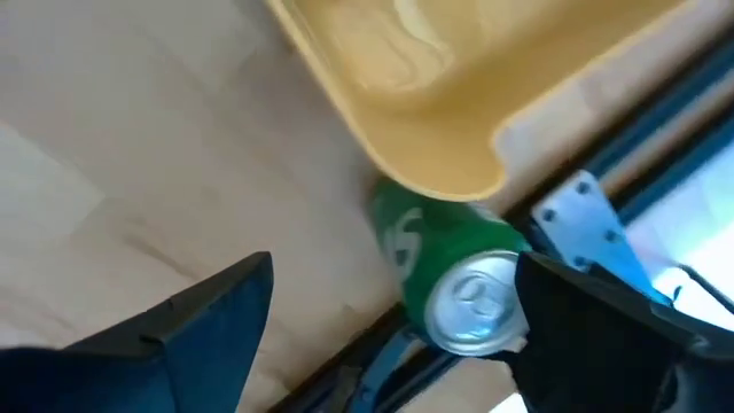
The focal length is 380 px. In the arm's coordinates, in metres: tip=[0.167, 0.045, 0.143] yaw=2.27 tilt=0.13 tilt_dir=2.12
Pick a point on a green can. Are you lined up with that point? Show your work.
Green can: at (453, 281)
Where the gripper would land: (351, 148)
Gap right in the picture ~ 0.034 m
Gap up in the picture ~ -0.033 m
Picture right, in the arm's axes = (cos(yaw), sin(yaw)) = (cos(2.27), sin(2.27)) = (-0.644, 0.765)
Picture up, in the arm's axes = (-sin(yaw), cos(yaw)) = (-0.765, -0.644)
Move = gap right * picture right + gap up * picture up = 0.034 * (-0.644, 0.765) + (-0.033) * (-0.765, -0.644) = (0.003, 0.047) m
Target = tip + move = (0.167, 0.045) + (0.003, 0.047) = (0.170, 0.092) m
Length of the move = sqrt(0.003**2 + 0.047**2) = 0.047 m
Lined up (within 0.02 m)? 0.047 >= 0.02, so no
